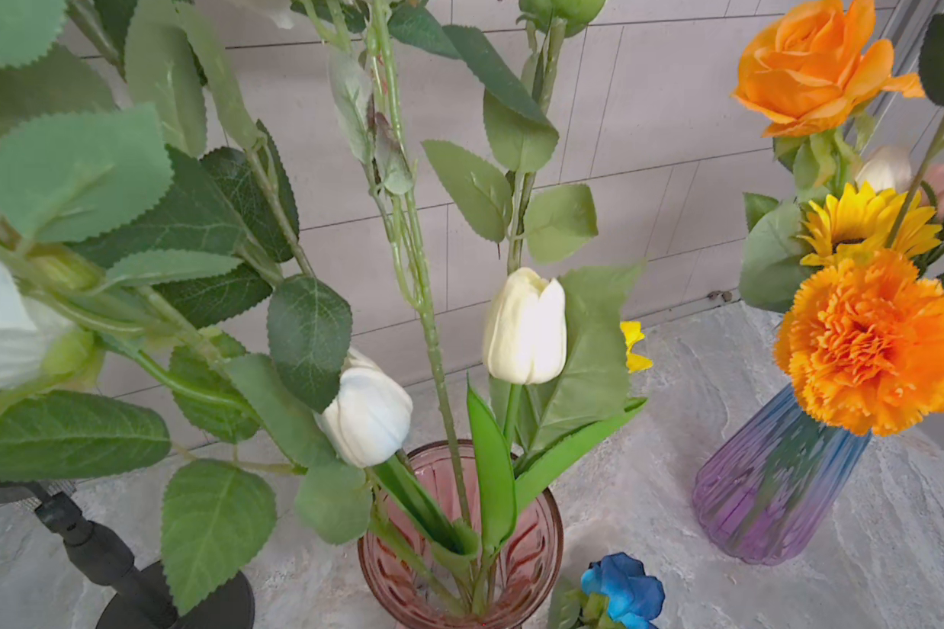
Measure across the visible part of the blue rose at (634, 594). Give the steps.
Real span ≈ 4.5 cm
Edge pixels: (609, 616), (655, 578)
Span in the image = √((655 - 609)² + (616 - 578)²) = 60 px
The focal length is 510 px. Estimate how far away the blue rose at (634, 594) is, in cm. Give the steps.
Distance = focal length × real span / span in the image = 510 × 4.5 / 60 = 38.2 cm
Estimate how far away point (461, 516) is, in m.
0.27
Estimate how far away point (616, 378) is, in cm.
21.7
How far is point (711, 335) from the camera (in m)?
0.67
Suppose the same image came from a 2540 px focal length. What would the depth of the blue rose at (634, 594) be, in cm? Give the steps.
Distance = focal length × real span / span in the image = 2540 × 4.5 / 60 = 190.5 cm
